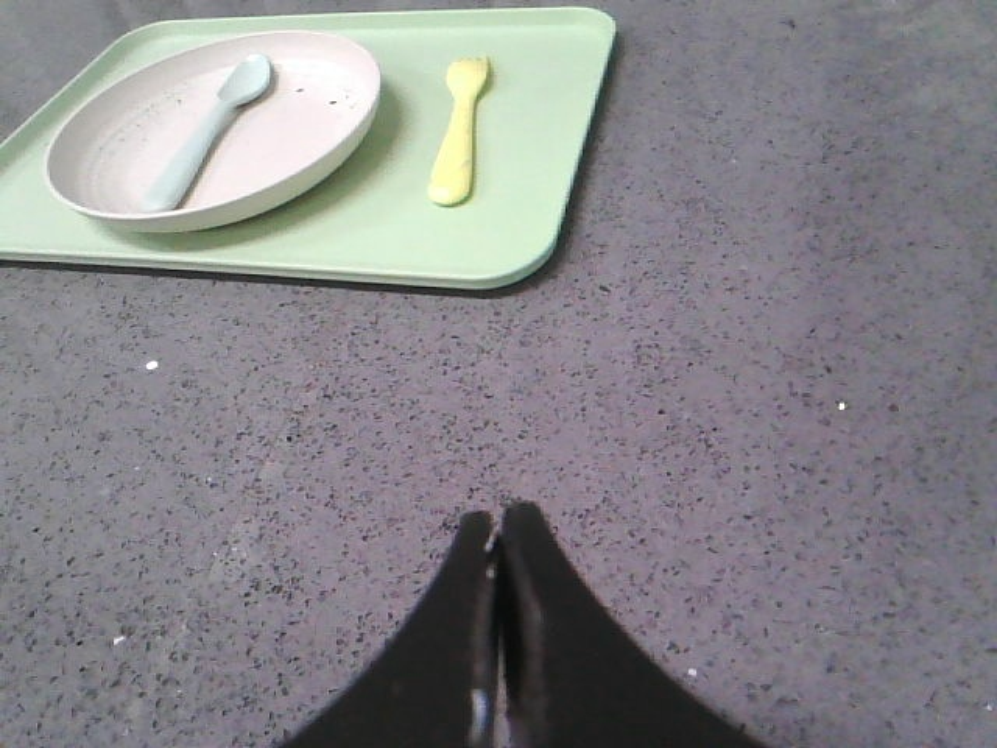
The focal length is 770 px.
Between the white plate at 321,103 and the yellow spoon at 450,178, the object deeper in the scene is the white plate.
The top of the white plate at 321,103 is 3.2 centimeters above the work surface.
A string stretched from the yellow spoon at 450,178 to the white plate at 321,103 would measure 13.2 centimeters.
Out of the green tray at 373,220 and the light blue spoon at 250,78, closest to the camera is the green tray.
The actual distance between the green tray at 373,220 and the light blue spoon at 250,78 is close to 17.5 centimeters.
